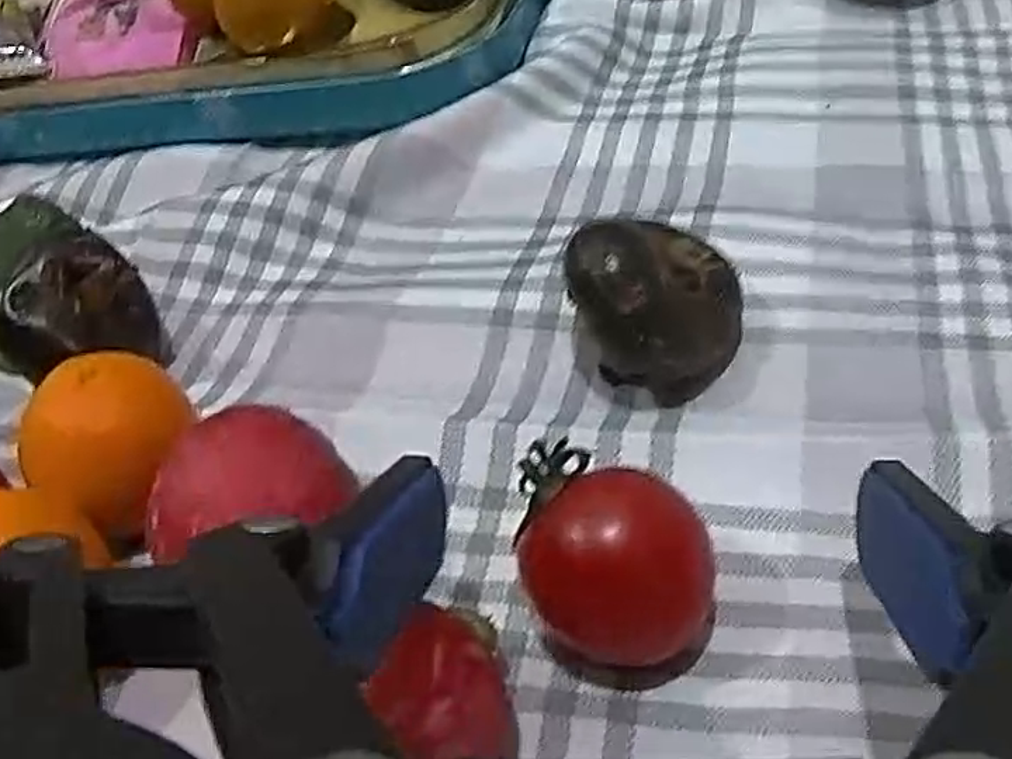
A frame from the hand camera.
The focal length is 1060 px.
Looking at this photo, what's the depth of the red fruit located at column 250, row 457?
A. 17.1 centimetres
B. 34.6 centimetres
A
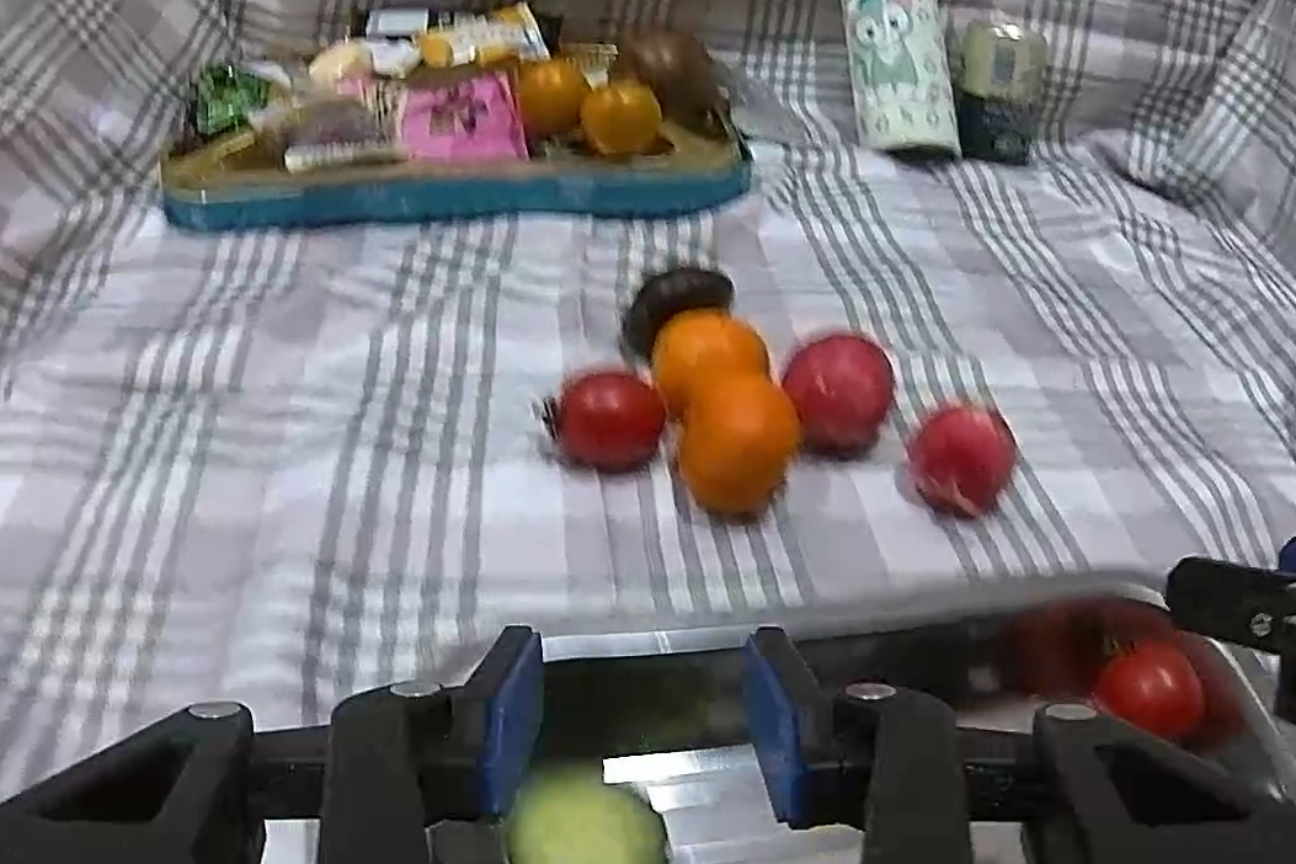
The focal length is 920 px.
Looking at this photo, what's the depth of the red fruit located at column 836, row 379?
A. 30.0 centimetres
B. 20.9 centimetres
A
